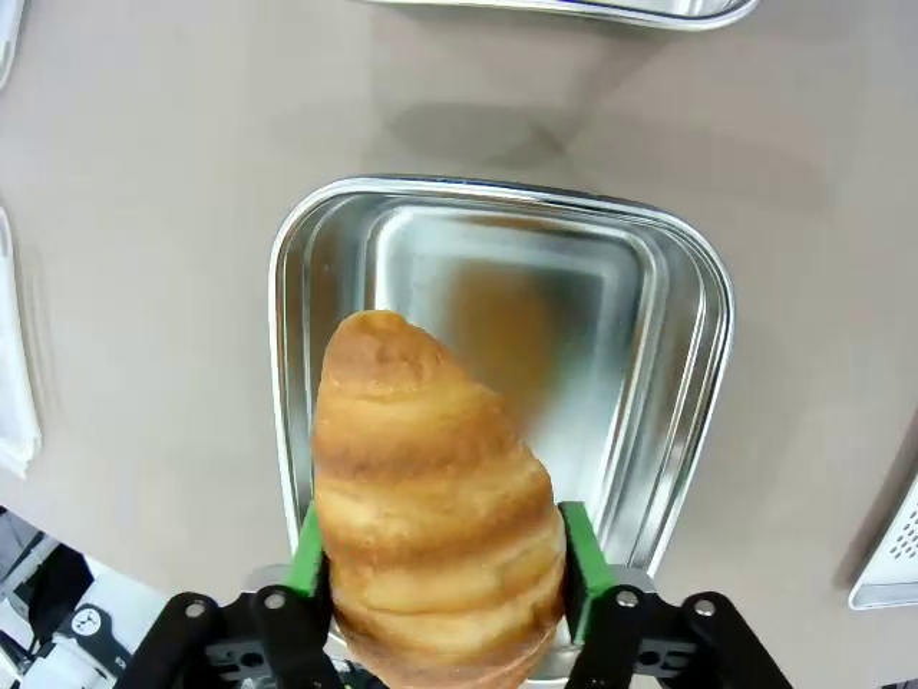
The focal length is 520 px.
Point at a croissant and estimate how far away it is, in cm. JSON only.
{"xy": [432, 495], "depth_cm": 9.7}
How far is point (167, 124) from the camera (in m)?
0.180
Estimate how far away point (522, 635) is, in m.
0.099
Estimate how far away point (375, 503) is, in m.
0.097
